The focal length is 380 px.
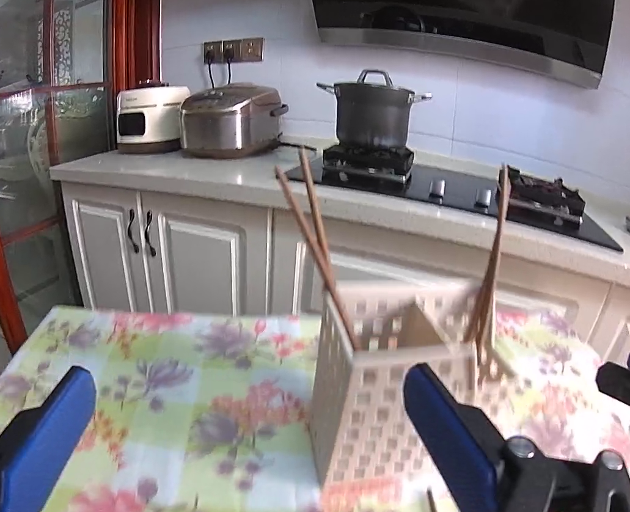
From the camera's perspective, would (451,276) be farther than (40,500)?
Yes

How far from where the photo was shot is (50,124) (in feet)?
3.503

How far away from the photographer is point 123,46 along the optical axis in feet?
4.057

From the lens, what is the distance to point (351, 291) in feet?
0.899

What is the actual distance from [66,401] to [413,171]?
101.6 centimetres

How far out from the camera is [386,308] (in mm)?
285

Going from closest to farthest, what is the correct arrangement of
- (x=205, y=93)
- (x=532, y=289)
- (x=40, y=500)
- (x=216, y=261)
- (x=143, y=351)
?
(x=40, y=500) → (x=143, y=351) → (x=532, y=289) → (x=216, y=261) → (x=205, y=93)

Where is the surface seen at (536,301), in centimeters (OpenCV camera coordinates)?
(45.3, 8.6, 66.4)

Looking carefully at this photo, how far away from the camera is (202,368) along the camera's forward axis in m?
0.385

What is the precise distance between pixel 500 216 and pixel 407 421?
18.2cm

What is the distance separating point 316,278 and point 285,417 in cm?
49.6

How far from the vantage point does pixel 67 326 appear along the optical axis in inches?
16.20

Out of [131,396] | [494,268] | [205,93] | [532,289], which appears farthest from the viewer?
[205,93]

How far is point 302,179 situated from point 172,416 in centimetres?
60.2

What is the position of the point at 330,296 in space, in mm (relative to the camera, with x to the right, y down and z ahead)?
(11, 27, 260)

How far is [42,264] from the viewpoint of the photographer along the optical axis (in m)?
1.168

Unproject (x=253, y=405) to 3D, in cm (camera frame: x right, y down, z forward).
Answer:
(-5.7, 14.7, 34.5)

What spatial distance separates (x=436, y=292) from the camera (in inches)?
11.43

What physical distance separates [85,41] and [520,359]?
1660 millimetres

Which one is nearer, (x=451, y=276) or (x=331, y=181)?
(x=451, y=276)

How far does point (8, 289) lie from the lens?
965 millimetres

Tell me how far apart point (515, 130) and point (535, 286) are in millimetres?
638

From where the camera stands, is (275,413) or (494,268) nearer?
(494,268)
